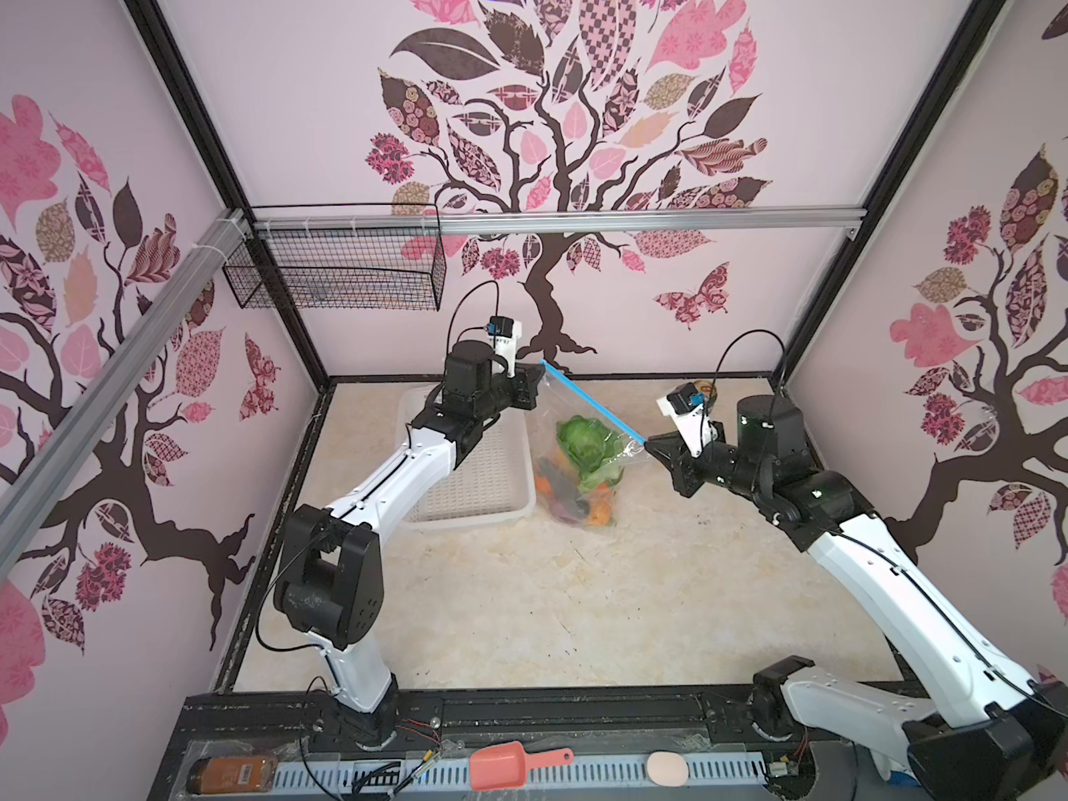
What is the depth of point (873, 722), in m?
0.513
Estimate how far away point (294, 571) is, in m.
0.482
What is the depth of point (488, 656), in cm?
82.5
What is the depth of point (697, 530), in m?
0.972
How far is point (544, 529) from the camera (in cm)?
97.7
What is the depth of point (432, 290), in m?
0.860
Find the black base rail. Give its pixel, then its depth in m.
(729, 722), 0.748 m
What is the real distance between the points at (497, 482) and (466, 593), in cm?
23.8
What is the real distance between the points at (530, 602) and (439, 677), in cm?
19.5
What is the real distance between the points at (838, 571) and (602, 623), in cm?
46.2
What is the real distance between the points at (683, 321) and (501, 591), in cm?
75.4
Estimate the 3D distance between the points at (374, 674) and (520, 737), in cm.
27.8
